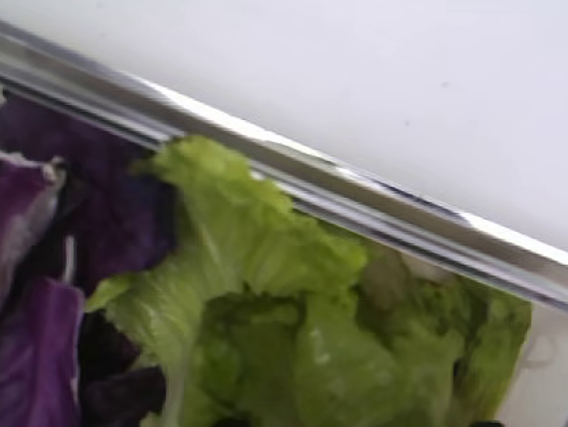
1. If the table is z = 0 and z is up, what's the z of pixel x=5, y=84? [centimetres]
Its height is 1.8 centimeters.
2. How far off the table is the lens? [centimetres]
The camera is at 16.8 centimeters.
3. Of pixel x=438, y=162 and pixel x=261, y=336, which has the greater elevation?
Pixel x=261, y=336 is higher.
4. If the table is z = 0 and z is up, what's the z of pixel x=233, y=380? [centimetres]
Its height is 4.8 centimeters.
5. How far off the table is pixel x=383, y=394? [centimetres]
Its height is 4.9 centimeters.
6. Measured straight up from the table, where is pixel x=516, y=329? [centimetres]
Its height is 1.8 centimeters.
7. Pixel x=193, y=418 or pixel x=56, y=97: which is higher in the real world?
Pixel x=193, y=418 is higher.
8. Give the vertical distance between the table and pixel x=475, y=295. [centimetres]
Its height is 1.6 centimeters.
